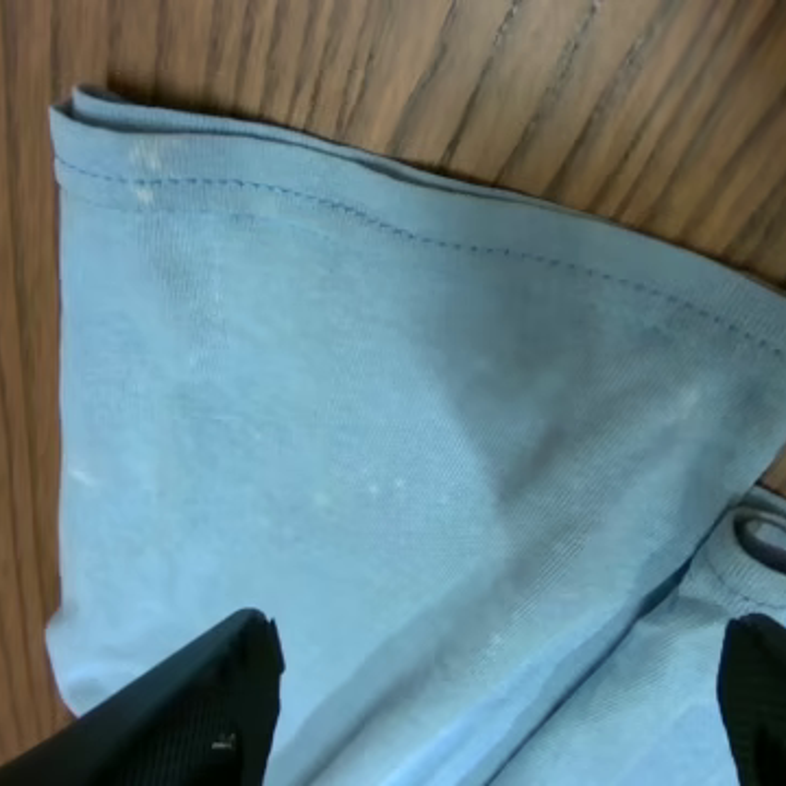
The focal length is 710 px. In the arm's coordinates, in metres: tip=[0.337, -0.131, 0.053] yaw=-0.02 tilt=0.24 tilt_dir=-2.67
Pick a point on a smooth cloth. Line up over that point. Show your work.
Smooth cloth: pixel (433, 402)
Where the gripper would land: (561, 416)
Gap right in the picture: about -0.028 m
Gap up in the picture: about -0.001 m
Picture right, in the arm's axes = (cos(yaw), sin(yaw)) = (cos(-0.02), sin(-0.02)) = (1.000, -0.020)
Picture up, in the arm's axes = (-sin(yaw), cos(yaw)) = (0.020, 1.000)
Move = gap right * picture right + gap up * picture up = -0.028 * (1.000, -0.020) + (-0.001) * (0.020, 1.000) = (-0.028, 0.000) m
Target = tip + move = (0.337, -0.131) + (-0.028, 0.000) = (0.309, -0.131) m
Distance to move = sqrt((-0.028)^2 + 0.000^2) = 0.028 m
Lined up already (within 0.02 m)? 0.028 >= 0.02, so no
